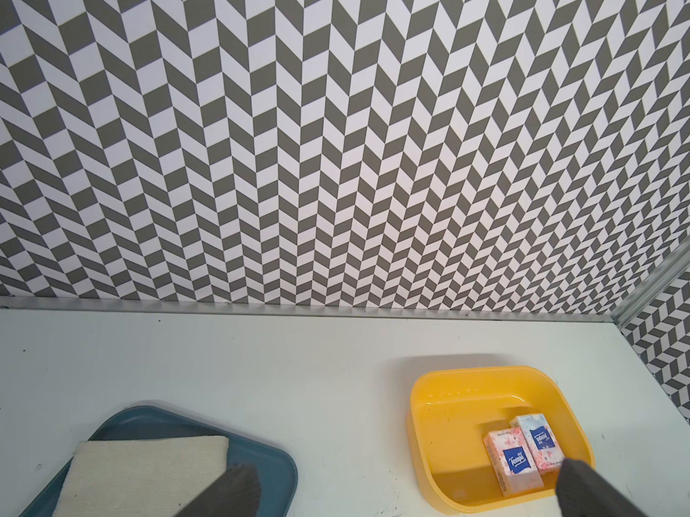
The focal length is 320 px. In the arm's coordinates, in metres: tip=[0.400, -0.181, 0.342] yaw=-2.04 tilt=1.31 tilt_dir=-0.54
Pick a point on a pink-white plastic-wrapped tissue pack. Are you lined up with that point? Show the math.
Pink-white plastic-wrapped tissue pack: at (505, 443)
Going straight down, the gripper lands: below the image
Error right in the image ≈ 0.249 m
Error up in the image ≈ 0.143 m
Image right, in the arm's axes = (cos(yaw), sin(yaw)) = (cos(-2.04), sin(-2.04)) = (-0.452, -0.892)
Image up, in the arm's axes = (-sin(yaw), cos(yaw)) = (0.892, -0.452)
Move = error right × image right + error up × image up = 0.249 × (-0.452, -0.892) + 0.143 × (0.892, -0.452) = (0.015, -0.287) m
Goal = tip + move = (0.400, -0.181) + (0.015, -0.287) = (0.415, -0.468) m
Distance to move = √(0.015² + (-0.287)²) = 0.287 m
Lined up (within 0.02 m)? 0.287 ≥ 0.02, so no
